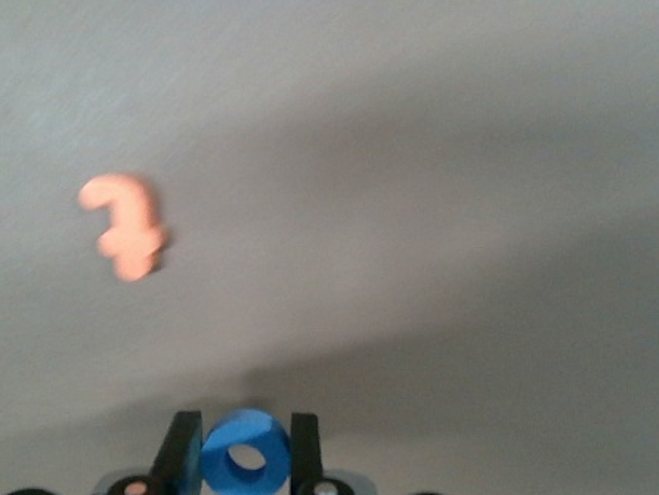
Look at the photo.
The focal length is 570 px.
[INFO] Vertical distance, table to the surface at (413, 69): 0 mm.
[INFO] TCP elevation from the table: 21 mm.
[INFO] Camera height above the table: 167 mm.
